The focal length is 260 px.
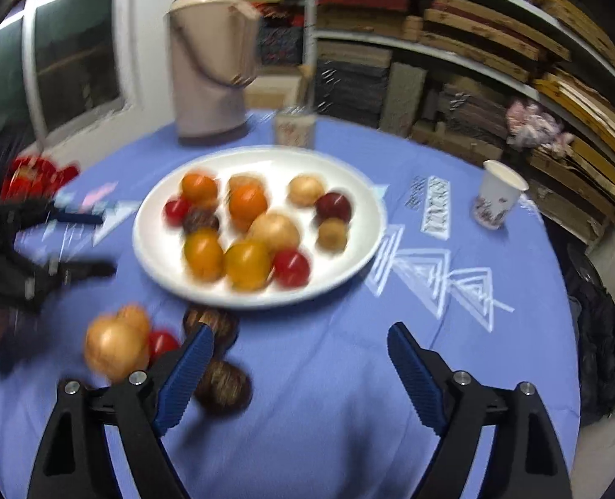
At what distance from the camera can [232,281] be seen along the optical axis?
0.18 metres

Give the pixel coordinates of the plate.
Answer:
(358, 251)

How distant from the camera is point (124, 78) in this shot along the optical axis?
88.0cm

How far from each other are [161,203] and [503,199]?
1.418 feet

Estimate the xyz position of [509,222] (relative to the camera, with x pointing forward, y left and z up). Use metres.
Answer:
(0.321, -0.332, 0.048)

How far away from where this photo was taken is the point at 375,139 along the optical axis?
490 mm

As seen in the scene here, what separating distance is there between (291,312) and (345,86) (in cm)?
131.9

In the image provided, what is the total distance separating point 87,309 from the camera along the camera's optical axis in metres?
0.18

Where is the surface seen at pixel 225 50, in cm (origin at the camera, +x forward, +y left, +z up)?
(32.6, 13.8, 35.1)

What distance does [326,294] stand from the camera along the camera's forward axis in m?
0.21

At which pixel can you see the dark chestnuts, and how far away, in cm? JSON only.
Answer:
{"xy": [225, 386], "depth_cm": 13.3}

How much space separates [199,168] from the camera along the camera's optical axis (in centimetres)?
30.6

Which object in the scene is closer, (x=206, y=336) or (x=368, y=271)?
(x=206, y=336)

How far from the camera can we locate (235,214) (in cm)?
23.0

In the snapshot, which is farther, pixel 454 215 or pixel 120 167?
pixel 120 167

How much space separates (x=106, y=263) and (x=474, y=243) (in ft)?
1.24

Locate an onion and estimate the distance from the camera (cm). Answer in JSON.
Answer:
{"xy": [112, 346], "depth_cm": 10.3}

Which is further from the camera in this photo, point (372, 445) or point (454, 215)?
point (454, 215)

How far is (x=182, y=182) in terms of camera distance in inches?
9.90

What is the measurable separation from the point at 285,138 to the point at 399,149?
25.4cm
